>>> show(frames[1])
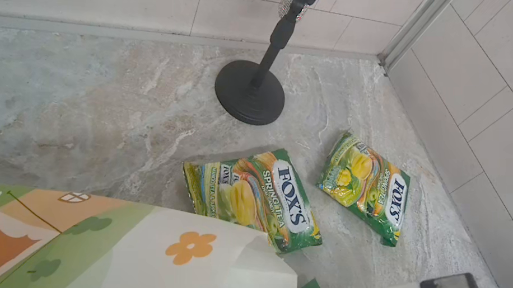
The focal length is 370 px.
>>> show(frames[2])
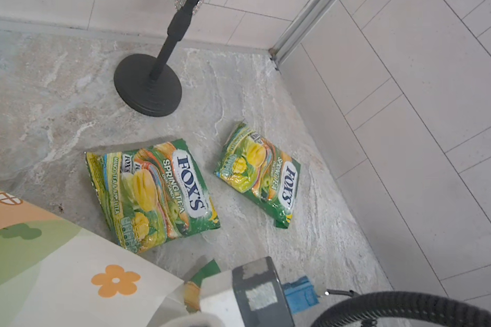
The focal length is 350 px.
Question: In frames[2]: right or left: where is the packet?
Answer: left

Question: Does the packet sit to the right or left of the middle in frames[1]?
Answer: right

